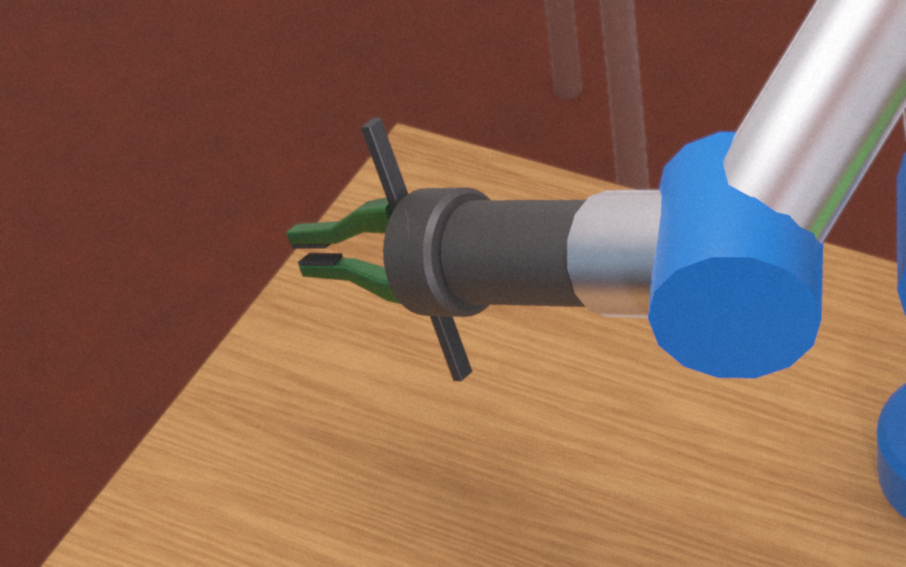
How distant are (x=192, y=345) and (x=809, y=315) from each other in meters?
1.74

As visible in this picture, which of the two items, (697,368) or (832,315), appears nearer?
(697,368)

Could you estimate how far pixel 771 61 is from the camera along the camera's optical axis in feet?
10.35

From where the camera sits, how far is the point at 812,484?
1.51 m

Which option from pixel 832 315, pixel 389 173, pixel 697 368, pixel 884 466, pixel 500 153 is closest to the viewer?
pixel 697 368

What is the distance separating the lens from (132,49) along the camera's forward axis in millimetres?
3282

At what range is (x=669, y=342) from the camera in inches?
49.74

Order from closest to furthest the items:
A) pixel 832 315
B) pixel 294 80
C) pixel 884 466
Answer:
pixel 884 466, pixel 832 315, pixel 294 80

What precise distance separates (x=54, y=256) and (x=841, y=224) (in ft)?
2.55

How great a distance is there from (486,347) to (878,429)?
0.22 m

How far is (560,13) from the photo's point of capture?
3.07 meters

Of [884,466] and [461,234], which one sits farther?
[884,466]

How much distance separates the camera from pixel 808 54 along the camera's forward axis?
1256 millimetres

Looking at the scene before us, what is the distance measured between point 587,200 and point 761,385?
0.935ft

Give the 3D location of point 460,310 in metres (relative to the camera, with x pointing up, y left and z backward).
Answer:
(-0.012, -0.003, -1.371)

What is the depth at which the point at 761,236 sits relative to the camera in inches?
48.67

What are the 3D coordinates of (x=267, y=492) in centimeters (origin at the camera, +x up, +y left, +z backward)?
(-10.5, 9.3, -154.7)

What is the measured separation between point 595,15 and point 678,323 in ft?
6.58

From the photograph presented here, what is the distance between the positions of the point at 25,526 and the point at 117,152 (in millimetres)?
514

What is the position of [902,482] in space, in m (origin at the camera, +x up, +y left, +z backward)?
(-0.095, -0.215, -1.468)

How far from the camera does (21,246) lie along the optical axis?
306.9 centimetres

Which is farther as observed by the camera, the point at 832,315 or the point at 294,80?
the point at 294,80

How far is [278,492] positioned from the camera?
1546 mm
